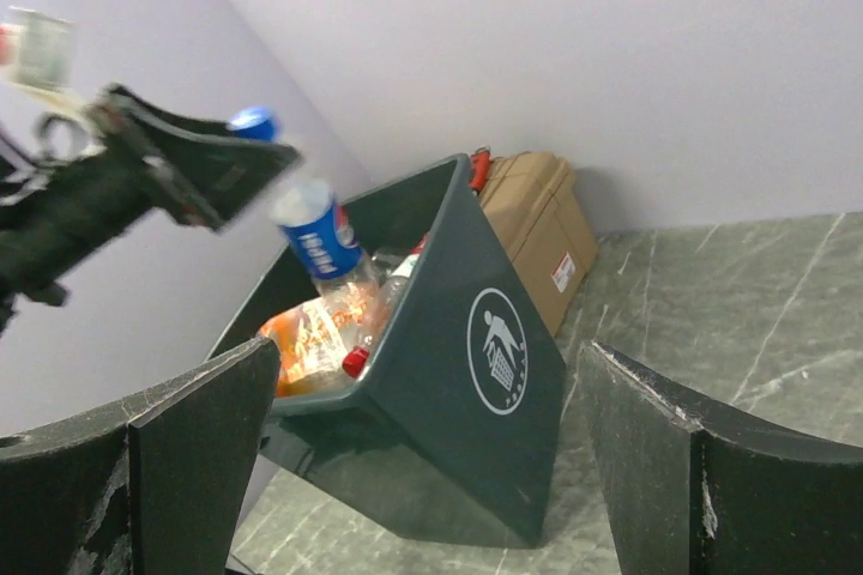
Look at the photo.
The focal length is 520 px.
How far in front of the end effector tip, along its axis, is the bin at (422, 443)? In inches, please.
Roughly 3.7 inches.
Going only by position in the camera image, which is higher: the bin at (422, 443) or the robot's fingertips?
The robot's fingertips.
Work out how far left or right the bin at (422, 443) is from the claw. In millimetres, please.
Left by 16 millimetres.
